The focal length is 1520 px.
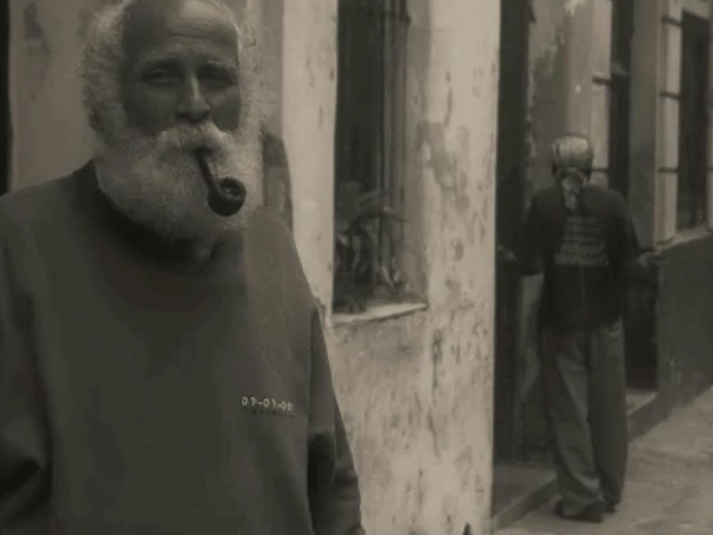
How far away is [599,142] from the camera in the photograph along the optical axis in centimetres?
854

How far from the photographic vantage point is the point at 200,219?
2.06 m

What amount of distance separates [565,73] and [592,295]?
4.83 ft

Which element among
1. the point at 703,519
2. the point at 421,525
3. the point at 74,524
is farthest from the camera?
the point at 703,519

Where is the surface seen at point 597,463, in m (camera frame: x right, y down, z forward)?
(1.15, 0.94, 7.40)

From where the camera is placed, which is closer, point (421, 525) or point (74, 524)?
point (74, 524)

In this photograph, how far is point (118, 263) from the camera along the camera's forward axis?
2.02 m

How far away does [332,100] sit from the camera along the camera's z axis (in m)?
5.08

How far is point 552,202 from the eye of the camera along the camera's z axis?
7.21 metres

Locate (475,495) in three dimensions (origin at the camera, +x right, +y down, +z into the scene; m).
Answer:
(0.50, 0.96, 6.48)

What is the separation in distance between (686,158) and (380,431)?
6.61 metres

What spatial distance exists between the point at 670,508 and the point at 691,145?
4.74 m

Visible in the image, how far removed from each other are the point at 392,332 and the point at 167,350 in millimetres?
3620

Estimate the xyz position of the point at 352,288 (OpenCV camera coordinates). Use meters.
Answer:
(-0.02, 0.08, 5.66)

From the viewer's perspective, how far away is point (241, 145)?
2.18 meters

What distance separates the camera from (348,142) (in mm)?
5760

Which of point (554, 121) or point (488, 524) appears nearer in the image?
point (488, 524)

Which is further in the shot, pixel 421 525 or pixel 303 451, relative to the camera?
pixel 421 525

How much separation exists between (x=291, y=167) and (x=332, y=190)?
13.2 inches

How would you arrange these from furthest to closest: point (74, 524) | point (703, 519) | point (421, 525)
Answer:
point (703, 519) > point (421, 525) > point (74, 524)

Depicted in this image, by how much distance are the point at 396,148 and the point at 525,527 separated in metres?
2.05

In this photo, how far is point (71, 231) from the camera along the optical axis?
2.02 m

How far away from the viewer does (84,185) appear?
2107 mm
